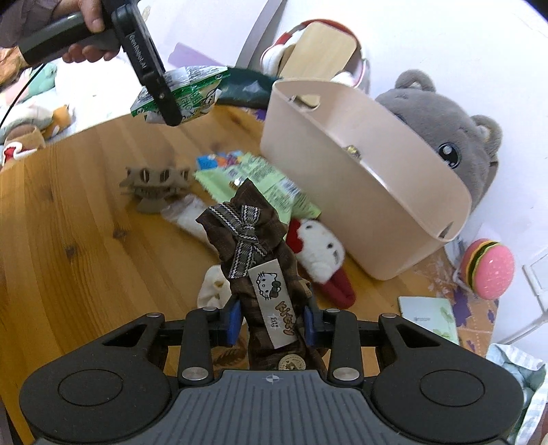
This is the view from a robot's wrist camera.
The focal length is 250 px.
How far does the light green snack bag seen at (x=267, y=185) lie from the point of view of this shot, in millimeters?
About 252 millimeters.

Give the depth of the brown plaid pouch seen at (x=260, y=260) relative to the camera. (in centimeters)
11.5 centimeters.

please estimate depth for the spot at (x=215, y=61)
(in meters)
The camera is 0.571 meters from the spot at (x=215, y=61).

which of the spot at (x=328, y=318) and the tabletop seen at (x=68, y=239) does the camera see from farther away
I think the tabletop seen at (x=68, y=239).

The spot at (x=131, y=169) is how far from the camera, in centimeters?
Maybe 27.3 centimeters.

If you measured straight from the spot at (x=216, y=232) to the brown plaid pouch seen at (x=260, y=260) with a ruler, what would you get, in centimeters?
About 2.3 centimeters apart.

